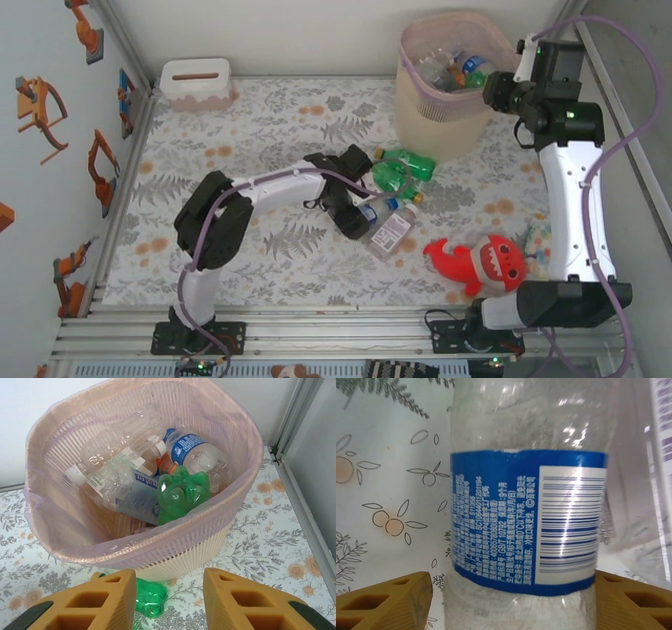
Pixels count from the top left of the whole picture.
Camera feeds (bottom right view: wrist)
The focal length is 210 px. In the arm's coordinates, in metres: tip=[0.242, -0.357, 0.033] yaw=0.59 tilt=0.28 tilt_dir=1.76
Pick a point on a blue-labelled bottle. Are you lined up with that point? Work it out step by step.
Blue-labelled bottle: pixel (525, 520)
Spot straight below the gripper: (505, 581)
Offset right in the picture ≈ 0.003 m
Offset up in the picture ≈ 0.037 m
Picture right, in the arm's axes = (cos(yaw), sin(yaw)) = (cos(0.59), sin(0.59)) = (0.831, 0.556)
Picture up, in the arm's axes = (-sin(yaw), cos(yaw)) = (-0.556, 0.831)
Move = offset right × picture right + offset up × picture up = 0.003 × (0.831, 0.556) + 0.037 × (-0.556, 0.831) = (-0.018, 0.032) m
Target = tip + move = (0.242, -0.357) + (-0.018, 0.032) = (0.224, -0.325) m
Length of the move = √((-0.018)² + 0.032²) = 0.037 m
Lined up (within 0.02 m)? 0.037 ≥ 0.02, so no
